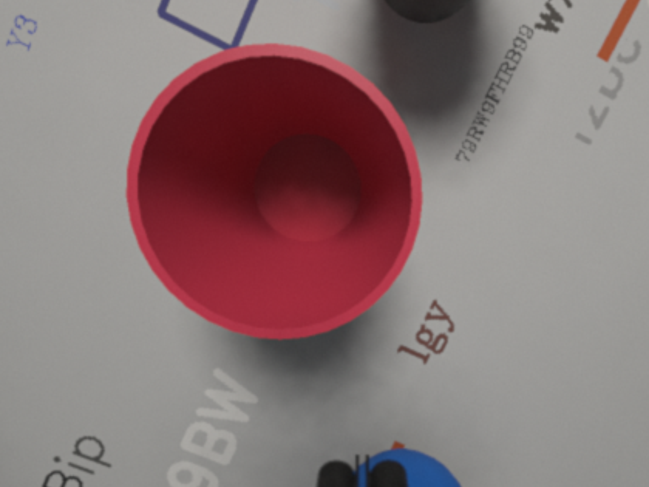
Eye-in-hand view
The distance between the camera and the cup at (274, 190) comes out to 230mm.
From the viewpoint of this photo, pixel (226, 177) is 196mm away.
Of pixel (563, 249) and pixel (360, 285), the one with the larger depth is pixel (563, 249).
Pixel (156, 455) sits 258mm from the camera.
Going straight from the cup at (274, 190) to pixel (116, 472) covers 173mm.
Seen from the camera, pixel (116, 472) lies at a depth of 261mm.
